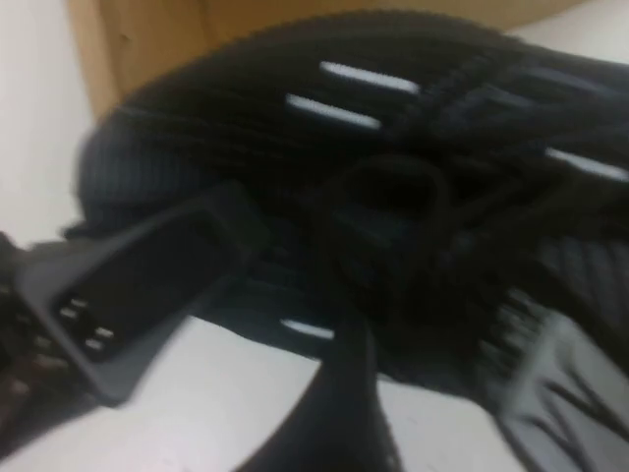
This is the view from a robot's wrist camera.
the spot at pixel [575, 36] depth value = 33.9 cm
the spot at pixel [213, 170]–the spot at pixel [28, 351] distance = 8.0 cm
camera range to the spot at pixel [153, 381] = 51.1 cm
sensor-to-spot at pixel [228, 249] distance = 19.7 cm
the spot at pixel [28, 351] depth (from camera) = 17.1 cm
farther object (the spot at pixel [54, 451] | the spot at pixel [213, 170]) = the spot at pixel [54, 451]
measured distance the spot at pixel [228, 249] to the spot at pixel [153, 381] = 35.2 cm
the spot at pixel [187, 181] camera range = 20.2 cm
